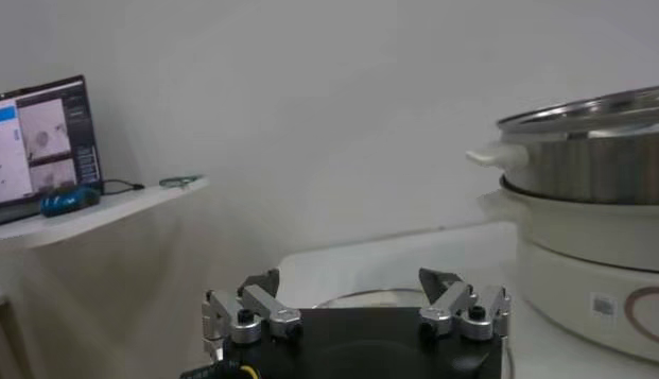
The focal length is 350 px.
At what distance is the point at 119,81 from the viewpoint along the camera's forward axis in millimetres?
796

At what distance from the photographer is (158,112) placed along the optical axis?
793mm

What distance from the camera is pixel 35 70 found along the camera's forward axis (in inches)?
32.51

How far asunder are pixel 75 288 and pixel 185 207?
0.414m

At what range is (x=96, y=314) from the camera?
929mm

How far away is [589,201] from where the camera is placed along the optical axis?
295 mm

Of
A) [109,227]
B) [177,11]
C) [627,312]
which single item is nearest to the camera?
[627,312]

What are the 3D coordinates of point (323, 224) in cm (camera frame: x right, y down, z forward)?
(-1.4, 7.8, 77.5)

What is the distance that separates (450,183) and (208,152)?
532 mm

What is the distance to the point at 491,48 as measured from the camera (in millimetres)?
653

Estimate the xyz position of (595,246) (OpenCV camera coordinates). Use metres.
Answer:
(0.235, 0.050, 0.302)

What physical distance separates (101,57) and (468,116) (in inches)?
32.11

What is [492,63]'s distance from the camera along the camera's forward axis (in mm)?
657

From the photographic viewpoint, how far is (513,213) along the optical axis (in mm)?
366

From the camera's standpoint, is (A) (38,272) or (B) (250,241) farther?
(A) (38,272)

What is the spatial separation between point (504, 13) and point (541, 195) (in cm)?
46.3

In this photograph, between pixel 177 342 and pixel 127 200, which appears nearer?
pixel 127 200

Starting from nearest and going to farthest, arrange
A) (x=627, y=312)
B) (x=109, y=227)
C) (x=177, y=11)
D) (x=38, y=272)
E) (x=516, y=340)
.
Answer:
(x=627, y=312) → (x=516, y=340) → (x=177, y=11) → (x=109, y=227) → (x=38, y=272)

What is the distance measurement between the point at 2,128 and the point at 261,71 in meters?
0.585

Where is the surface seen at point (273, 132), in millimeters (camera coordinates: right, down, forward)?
(-121, -123, 756)

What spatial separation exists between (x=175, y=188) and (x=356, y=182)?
1.164 ft

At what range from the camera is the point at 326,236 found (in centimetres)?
77.8
